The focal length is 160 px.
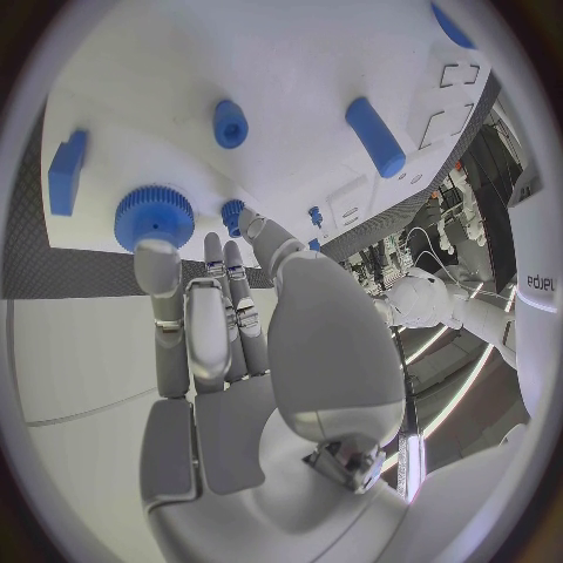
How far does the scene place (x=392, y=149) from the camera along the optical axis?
56mm

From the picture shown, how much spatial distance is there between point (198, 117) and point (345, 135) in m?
0.089

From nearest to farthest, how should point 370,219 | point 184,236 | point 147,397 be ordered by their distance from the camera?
point 184,236 < point 370,219 < point 147,397

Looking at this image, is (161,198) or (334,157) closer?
(161,198)

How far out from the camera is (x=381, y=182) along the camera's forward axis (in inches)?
6.64

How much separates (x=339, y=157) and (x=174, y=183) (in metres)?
0.119

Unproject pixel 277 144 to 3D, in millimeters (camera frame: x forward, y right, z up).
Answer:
(81, 1, 66)

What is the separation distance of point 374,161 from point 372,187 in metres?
0.141

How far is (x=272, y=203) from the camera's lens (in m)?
0.147

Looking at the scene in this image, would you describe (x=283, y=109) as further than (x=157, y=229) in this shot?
No

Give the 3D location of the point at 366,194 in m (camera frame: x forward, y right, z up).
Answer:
(0.185, 0.123, 0.097)

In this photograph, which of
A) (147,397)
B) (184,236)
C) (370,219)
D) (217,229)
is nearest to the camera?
(184,236)

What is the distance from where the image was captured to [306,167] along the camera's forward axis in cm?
10.7

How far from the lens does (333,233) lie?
30.2cm

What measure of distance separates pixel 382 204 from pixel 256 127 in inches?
10.77

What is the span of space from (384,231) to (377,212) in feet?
0.883

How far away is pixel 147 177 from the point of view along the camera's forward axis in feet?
0.223

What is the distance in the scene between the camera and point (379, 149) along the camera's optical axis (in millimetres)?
60

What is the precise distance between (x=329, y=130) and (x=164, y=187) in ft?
0.353

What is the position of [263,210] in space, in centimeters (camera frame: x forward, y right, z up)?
(15.2, -1.3, 5.7)

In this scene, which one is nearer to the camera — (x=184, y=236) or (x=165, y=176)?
(x=165, y=176)

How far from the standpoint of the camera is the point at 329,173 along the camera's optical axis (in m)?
0.135

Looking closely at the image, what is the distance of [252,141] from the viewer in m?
0.074
